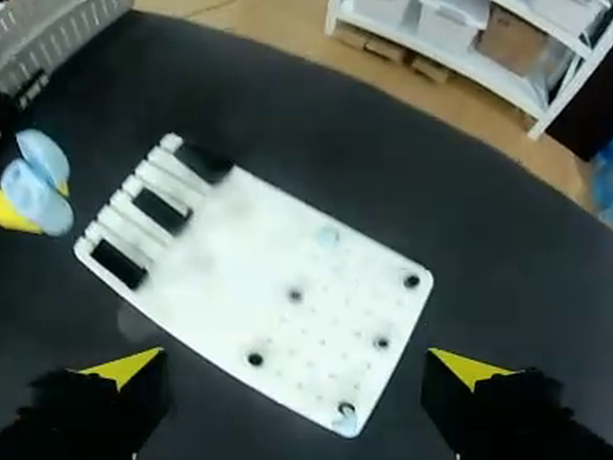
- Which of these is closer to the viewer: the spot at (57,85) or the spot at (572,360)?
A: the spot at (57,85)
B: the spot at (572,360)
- B: the spot at (572,360)
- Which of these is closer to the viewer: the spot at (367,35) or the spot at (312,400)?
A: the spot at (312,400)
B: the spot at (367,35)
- A: the spot at (312,400)
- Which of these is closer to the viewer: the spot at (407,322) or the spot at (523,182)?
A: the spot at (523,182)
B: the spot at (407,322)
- B: the spot at (407,322)
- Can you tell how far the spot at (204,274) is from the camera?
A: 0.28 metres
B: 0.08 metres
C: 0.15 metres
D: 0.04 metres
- A: 0.28 metres
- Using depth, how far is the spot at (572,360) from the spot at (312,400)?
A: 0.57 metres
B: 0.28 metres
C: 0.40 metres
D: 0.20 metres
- B: 0.28 metres
